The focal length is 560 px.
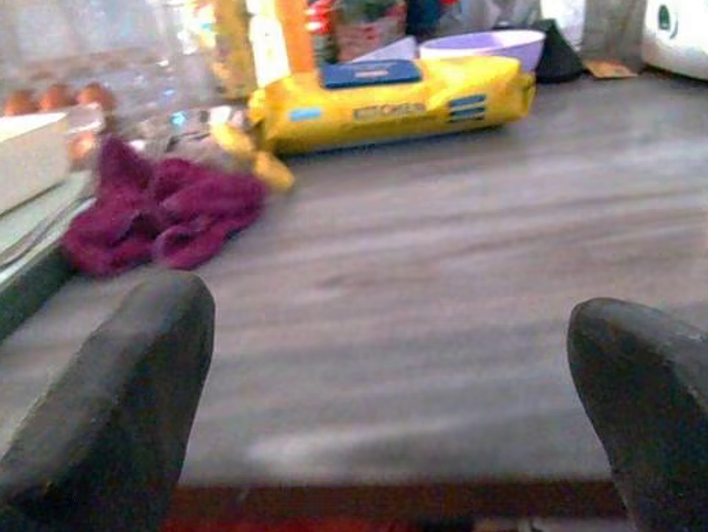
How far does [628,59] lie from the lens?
2.216 ft

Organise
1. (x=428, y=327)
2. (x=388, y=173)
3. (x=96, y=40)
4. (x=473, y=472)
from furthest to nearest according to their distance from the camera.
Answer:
(x=96, y=40) > (x=388, y=173) > (x=428, y=327) > (x=473, y=472)

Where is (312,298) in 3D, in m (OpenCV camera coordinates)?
(-0.021, 0.017, 0.284)

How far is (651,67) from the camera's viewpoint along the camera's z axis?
0.659m

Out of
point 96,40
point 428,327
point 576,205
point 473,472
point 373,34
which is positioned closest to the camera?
point 473,472

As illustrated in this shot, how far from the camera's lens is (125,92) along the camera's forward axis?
0.737m

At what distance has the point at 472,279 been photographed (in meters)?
0.282

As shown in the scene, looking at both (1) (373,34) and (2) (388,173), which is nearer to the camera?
(2) (388,173)

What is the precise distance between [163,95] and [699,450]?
0.772m

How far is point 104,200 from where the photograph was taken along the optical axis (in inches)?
14.05

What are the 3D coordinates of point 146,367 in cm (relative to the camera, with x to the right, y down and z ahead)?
(-2.7, 1.3, 7.2)

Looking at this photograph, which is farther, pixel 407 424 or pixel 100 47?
pixel 100 47

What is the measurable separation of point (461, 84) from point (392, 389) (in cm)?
33.5

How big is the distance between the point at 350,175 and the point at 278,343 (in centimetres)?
22.2

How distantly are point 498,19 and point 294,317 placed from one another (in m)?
0.589

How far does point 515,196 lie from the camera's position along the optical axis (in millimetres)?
370

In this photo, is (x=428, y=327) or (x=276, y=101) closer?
(x=428, y=327)

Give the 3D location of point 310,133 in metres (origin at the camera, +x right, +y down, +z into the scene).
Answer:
(-0.036, -0.112, 0.470)

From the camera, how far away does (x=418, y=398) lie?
0.210 meters

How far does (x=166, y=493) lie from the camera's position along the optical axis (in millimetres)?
79

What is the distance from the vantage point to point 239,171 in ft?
1.306

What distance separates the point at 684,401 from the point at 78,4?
84.5cm

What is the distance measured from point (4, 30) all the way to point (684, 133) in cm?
82.7
